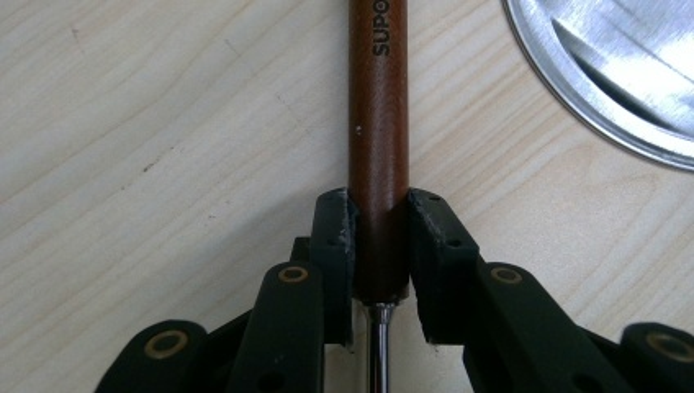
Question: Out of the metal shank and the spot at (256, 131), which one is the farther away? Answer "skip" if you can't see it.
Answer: spot at (256, 131)

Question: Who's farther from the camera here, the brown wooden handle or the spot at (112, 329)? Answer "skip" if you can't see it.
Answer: spot at (112, 329)

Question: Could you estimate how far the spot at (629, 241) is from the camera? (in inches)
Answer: 4.5

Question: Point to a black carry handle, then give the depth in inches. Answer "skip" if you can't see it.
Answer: skip

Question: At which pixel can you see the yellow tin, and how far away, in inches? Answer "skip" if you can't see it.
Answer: skip

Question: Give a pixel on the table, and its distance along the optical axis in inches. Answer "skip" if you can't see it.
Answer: (164, 123), 4.5 inches

